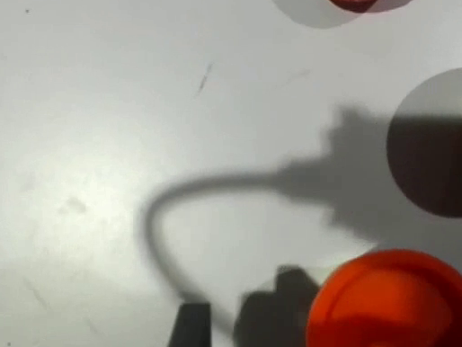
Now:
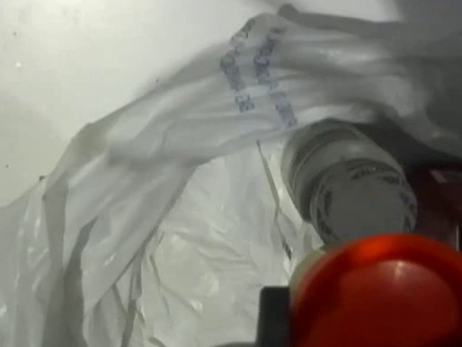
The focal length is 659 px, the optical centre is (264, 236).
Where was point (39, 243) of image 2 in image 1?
out of view
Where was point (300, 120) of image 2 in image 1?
out of view
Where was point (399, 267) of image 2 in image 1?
moved
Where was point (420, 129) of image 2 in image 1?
out of view
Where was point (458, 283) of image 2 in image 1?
moved
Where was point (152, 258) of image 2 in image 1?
out of view
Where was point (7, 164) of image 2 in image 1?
out of view
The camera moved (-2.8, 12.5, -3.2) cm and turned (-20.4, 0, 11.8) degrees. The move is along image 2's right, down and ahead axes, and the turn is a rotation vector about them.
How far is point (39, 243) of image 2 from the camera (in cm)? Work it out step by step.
Match in image 1: out of view, so can't triangulate
Depth by eye ≈ 26.6 cm
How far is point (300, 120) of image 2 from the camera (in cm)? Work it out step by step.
Match in image 1: out of view, so can't triangulate
Depth by eye ≈ 25.3 cm
